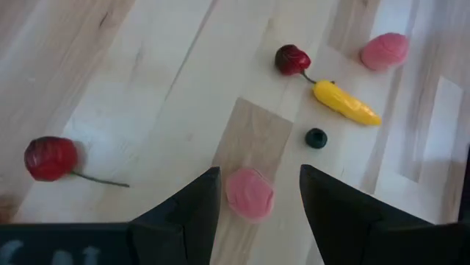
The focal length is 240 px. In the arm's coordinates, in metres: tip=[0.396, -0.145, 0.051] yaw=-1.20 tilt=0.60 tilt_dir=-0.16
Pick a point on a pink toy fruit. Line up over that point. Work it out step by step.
Pink toy fruit: pixel (250, 193)
Going straight down, the gripper lands at: (227, 175)
Gap right in the picture ≈ 0.012 m
Gap up in the picture ≈ -0.011 m
Picture right, in the arm's axes = (cos(yaw), sin(yaw)) = (cos(-1.20), sin(-1.20)) = (0.362, -0.932)
Picture up, in the arm's axes = (-sin(yaw), cos(yaw)) = (0.932, 0.362)
Move = gap right × picture right + gap up × picture up = 0.012 × (0.362, -0.932) + (-0.011) × (0.932, 0.362) = (-0.006, -0.015) m
Goal = tip + move = (0.396, -0.145) + (-0.006, -0.015) = (0.390, -0.160) m
Distance to move = √((-0.006)² + (-0.015)²) = 0.016 m
Lined up before the move (within 0.02 m)? 0.016 < 0.02, so yes
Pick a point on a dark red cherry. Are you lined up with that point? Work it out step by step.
Dark red cherry: pixel (292, 59)
Going straight down, the gripper lands at: (227, 175)
Gap right in the picture ≈ 0.042 m
Gap up in the picture ≈ 0.080 m
Picture right, in the arm's axes = (cos(yaw), sin(yaw)) = (cos(-1.20), sin(-1.20)) = (0.362, -0.932)
Picture up, in the arm's axes = (-sin(yaw), cos(yaw)) = (0.932, 0.362)
Move = gap right × picture right + gap up × picture up = 0.042 × (0.362, -0.932) + 0.080 × (0.932, 0.362) = (0.090, -0.010) m
Goal = tip + move = (0.396, -0.145) + (0.090, -0.010) = (0.486, -0.155) m
Distance to move = √(0.090² + (-0.010)²) = 0.091 m
Lined up (within 0.02 m)? 0.091 ≥ 0.02, so no
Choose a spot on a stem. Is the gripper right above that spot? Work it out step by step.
Stem: pixel (100, 181)
Going straight down, the gripper lands at: (227, 175)
Gap right in the picture ≈ -0.076 m
Gap up in the picture ≈ -0.003 m
Picture right, in the arm's axes = (cos(yaw), sin(yaw)) = (cos(-1.20), sin(-1.20)) = (0.362, -0.932)
Picture up, in the arm's axes = (-sin(yaw), cos(yaw)) = (0.932, 0.362)
Move = gap right × picture right + gap up × picture up = -0.076 × (0.362, -0.932) + (-0.003) × (0.932, 0.362) = (-0.030, 0.070) m
Goal = tip + move = (0.396, -0.145) + (-0.030, 0.070) = (0.366, -0.075) m
Distance to move = √((-0.030)² + 0.070²) = 0.076 m
Lined up (within 0.02 m)? 0.076 ≥ 0.02, so no
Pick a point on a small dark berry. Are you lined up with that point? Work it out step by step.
Small dark berry: pixel (316, 138)
Going straight down, the gripper lands at: (227, 175)
Gap right in the picture ≈ 0.067 m
Gap up in the picture ≈ 0.028 m
Picture right, in the arm's axes = (cos(yaw), sin(yaw)) = (cos(-1.20), sin(-1.20)) = (0.362, -0.932)
Picture up, in the arm's axes = (-sin(yaw), cos(yaw)) = (0.932, 0.362)
Move = gap right × picture right + gap up × picture up = 0.067 × (0.362, -0.932) + 0.028 × (0.932, 0.362) = (0.050, -0.052) m
Goal = tip + move = (0.396, -0.145) + (0.050, -0.052) = (0.446, -0.197) m
Distance to move = √(0.050² + (-0.052)²) = 0.072 m
Lined up (within 0.02 m)? 0.072 ≥ 0.02, so no
